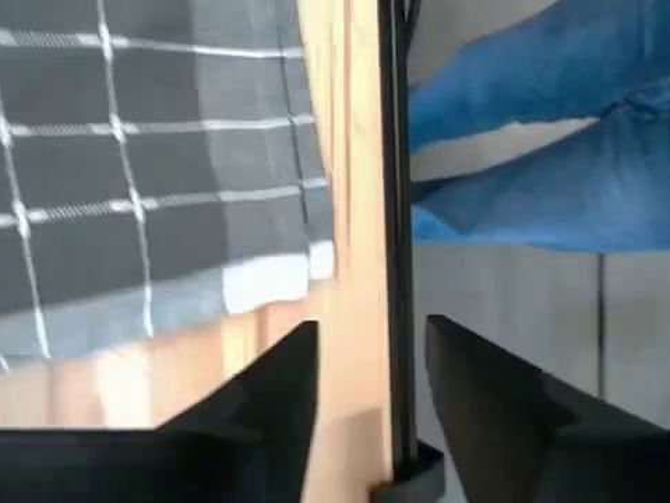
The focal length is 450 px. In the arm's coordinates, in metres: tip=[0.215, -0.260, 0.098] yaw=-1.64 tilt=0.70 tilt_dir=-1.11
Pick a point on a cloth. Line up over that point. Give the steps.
Cloth: at (110, 203)
Spot straight below the gripper: (216, 296)
Offset right in the image ≈ -0.042 m
Offset up in the image ≈ 0.038 m
Image right, in the arm's axes = (cos(yaw), sin(yaw)) = (cos(-1.64), sin(-1.64)) = (-0.069, -0.998)
Image up, in the arm's axes = (-sin(yaw), cos(yaw)) = (0.998, -0.069)
Move = offset right × image right + offset up × image up = -0.042 × (-0.069, -0.998) + 0.038 × (0.998, -0.069) = (0.041, 0.039) m
Goal = tip + move = (0.215, -0.260) + (0.041, 0.039) = (0.256, -0.221) m
Length of the move = √(0.041² + 0.039²) = 0.057 m
Lined up before moving (within 0.02 m)? 0.057 ≥ 0.02, so no
